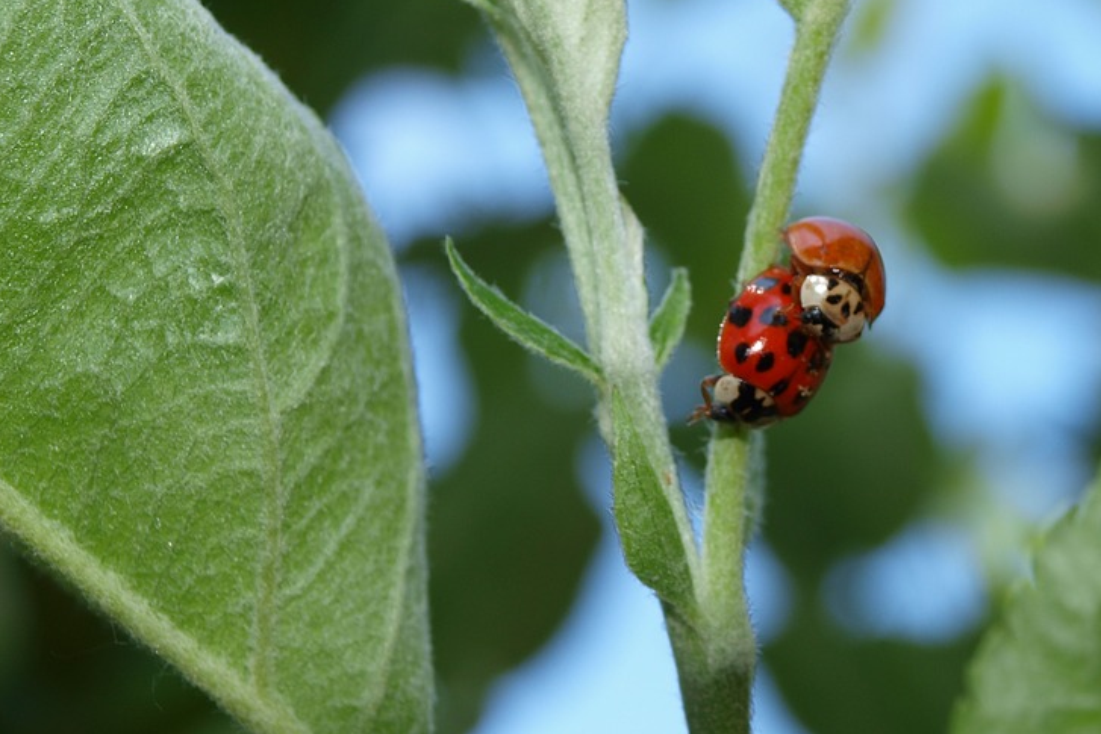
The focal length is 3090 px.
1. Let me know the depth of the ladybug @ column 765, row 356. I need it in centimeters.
Close to 13.0cm.
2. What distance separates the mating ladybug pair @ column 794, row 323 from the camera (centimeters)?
13.3cm from the camera.
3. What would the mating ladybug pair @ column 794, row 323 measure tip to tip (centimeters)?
1.0cm end to end.
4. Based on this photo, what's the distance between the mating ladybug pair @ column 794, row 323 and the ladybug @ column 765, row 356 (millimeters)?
Somewhere around 3mm.
